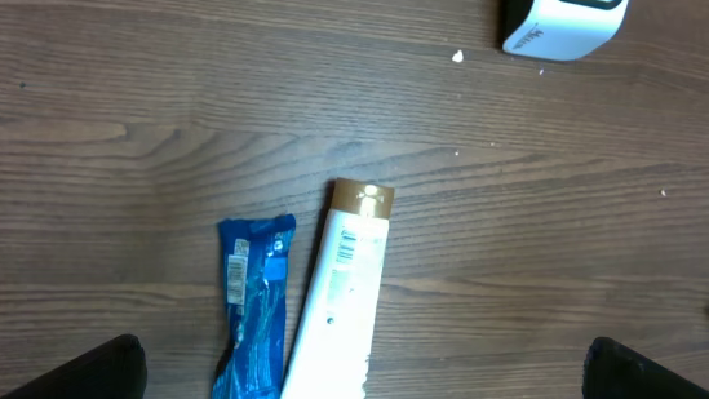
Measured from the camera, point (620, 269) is 42.6 centimetres away.
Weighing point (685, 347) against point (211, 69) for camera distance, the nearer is point (211, 69).
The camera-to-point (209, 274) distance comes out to 33.7 centimetres.
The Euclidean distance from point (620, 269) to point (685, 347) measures 12.5 centimetres.
